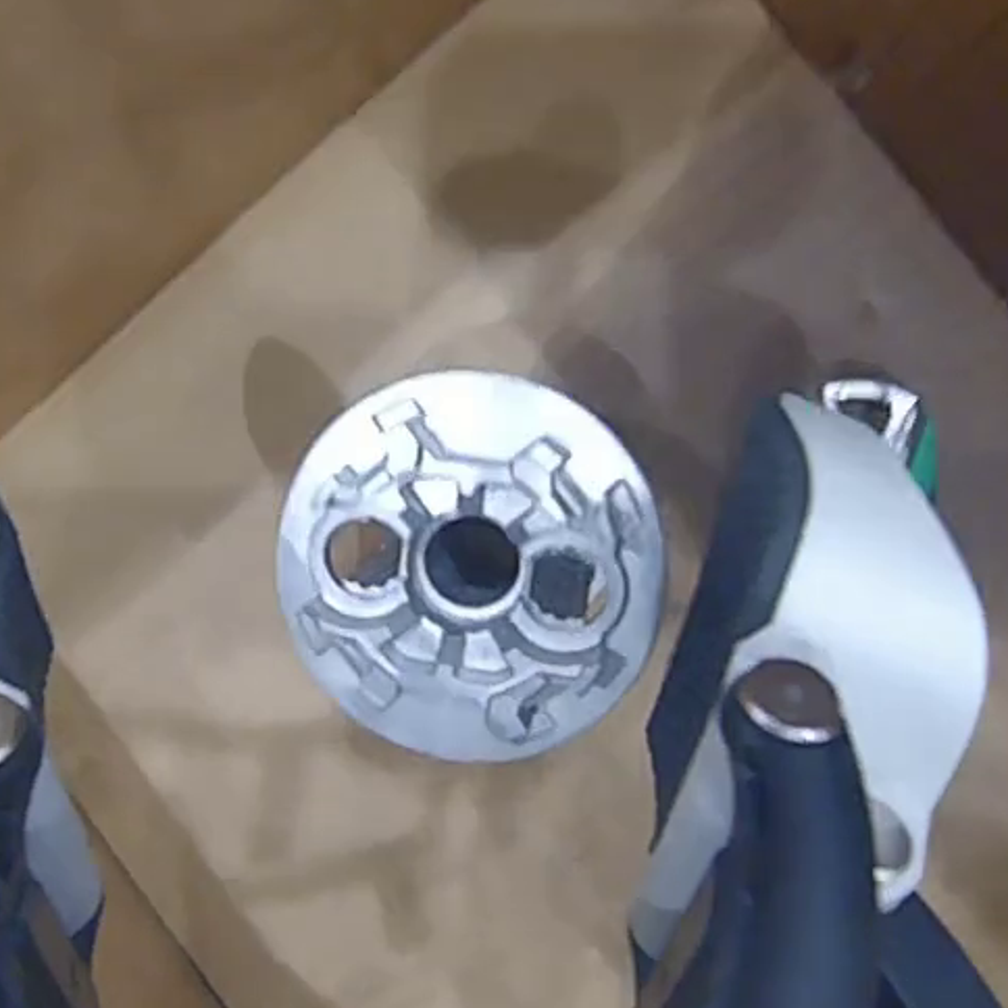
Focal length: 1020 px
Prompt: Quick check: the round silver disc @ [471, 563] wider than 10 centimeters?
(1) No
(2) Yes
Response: 1

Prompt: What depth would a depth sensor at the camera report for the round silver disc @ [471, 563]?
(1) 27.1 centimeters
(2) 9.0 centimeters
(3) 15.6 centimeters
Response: 3

